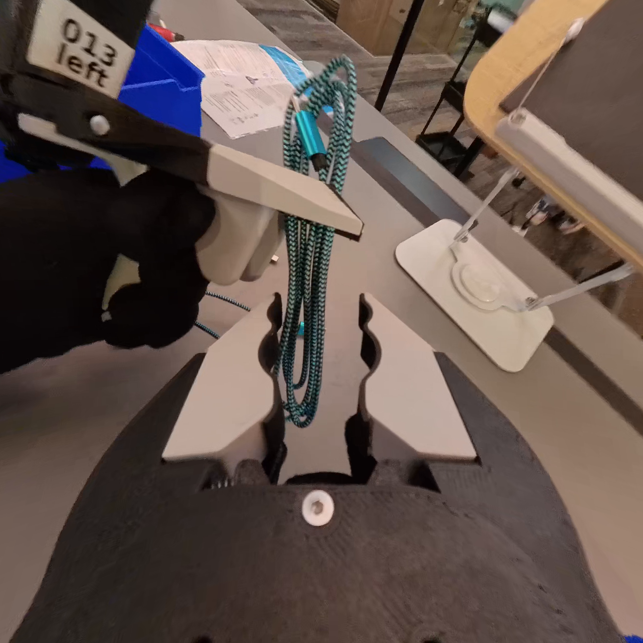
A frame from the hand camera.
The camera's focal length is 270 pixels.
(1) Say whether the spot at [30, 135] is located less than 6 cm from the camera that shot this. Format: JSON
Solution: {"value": false}
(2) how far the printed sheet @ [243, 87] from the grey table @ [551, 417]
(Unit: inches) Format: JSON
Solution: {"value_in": 27.2}
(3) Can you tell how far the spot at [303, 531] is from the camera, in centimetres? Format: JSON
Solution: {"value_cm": 4.6}
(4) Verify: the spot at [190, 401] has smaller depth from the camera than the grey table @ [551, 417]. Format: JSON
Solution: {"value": true}
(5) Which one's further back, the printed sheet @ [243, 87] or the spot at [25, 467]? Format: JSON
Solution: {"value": "printed sheet @ [243, 87]"}
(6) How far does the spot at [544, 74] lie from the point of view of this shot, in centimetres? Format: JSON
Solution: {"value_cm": 24.5}
